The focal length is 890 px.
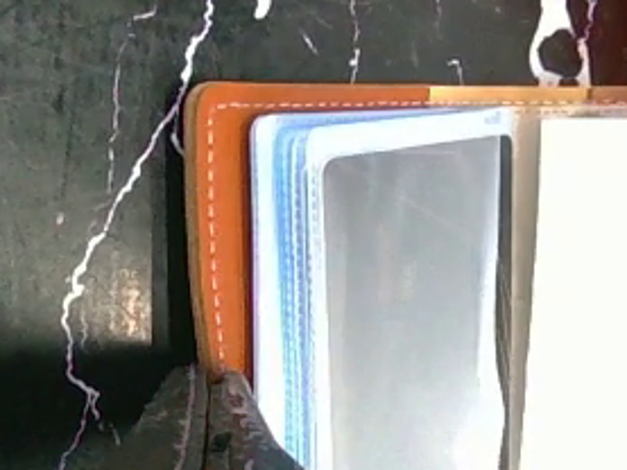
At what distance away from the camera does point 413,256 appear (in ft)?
0.568

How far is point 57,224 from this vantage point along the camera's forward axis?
0.131 metres

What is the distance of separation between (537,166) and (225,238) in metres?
0.074

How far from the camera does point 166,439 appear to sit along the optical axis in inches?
4.20

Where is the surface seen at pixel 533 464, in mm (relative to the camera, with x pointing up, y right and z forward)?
(-51, 48, 197)

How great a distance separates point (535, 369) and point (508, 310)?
0.016 meters

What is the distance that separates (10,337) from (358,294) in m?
0.066

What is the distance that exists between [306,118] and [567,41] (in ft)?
0.284

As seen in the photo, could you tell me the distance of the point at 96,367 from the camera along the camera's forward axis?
138 mm

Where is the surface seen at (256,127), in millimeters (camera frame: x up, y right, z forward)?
(18, -10, 147)

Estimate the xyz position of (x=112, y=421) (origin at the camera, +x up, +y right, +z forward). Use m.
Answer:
(-0.031, -0.033, 0.141)

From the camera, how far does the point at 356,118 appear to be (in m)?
0.163

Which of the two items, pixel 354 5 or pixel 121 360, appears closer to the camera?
pixel 121 360

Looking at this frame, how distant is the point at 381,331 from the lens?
0.170 m

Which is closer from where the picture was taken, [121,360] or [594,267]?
[121,360]

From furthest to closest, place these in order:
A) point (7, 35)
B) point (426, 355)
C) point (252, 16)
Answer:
point (426, 355)
point (252, 16)
point (7, 35)

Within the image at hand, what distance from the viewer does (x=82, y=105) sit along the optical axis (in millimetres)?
132

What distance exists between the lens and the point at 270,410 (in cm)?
15.4

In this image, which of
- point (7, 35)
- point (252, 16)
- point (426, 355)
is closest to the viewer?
point (7, 35)

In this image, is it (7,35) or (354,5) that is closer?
(7,35)

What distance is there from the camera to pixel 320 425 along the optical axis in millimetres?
162

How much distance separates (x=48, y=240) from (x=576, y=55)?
0.458 feet

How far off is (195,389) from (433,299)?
63 millimetres
